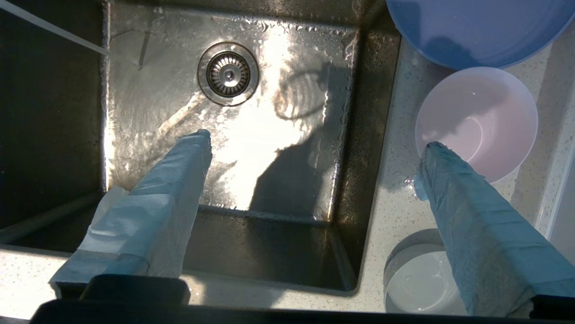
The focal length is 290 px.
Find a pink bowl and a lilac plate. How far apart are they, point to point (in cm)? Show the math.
Pink bowl: pixel (478, 123), depth ~ 32.7 cm
Lilac plate: pixel (476, 31), depth ~ 31.2 cm
Offset in the image plane ~ 9.9 cm
Depth offset = 32.7 - 31.2 = 1.5 cm
Distance = sqrt(offset in the image plane**2 + depth offset**2) = sqrt(9.9**2 + 1.5**2) = 10.0 cm
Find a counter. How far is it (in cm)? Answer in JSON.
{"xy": [395, 189], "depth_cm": 34.7}
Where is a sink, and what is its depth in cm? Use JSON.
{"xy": [224, 148], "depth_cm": 57.3}
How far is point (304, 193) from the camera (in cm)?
57.2
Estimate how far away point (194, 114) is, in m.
0.57
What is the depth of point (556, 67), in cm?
30.6
